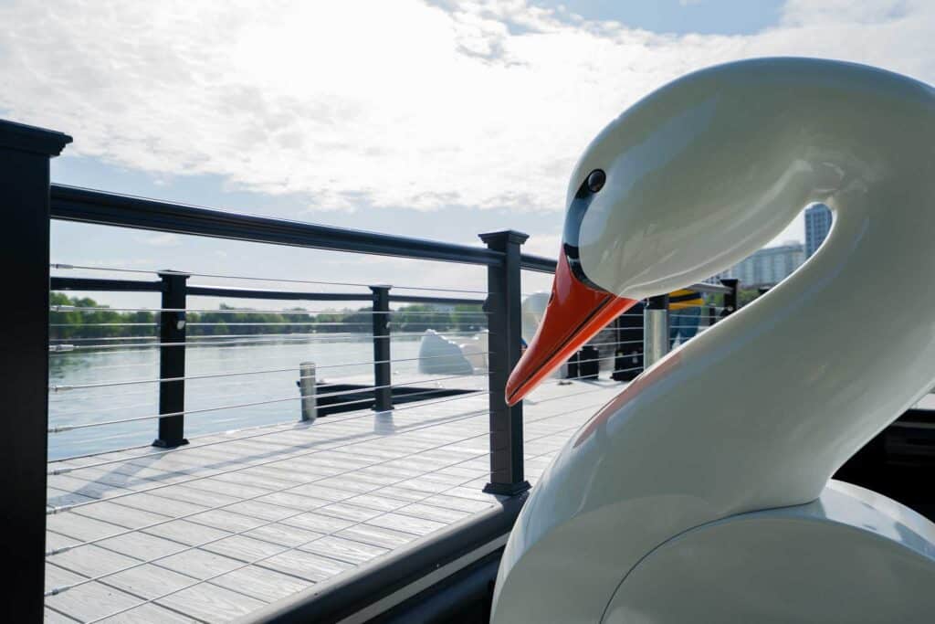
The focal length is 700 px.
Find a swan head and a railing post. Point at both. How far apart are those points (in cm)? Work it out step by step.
Swan head: pixel (680, 195), depth ≈ 123.0 cm
Railing post: pixel (505, 363), depth ≈ 296.3 cm
Difference in the image plane ≈ 47.3 cm
Depth difference = 296.3 - 123.0 = 173.3 cm
Straight-line distance = sqrt(difference in the image plane^2 + depth difference^2) = sqrt(47.3^2 + 173.3^2) = 179.6 cm
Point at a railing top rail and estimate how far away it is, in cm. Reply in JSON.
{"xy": [269, 231], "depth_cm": 204.6}
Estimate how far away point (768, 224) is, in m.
1.273
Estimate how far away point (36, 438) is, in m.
1.501
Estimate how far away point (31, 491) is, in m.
1.495
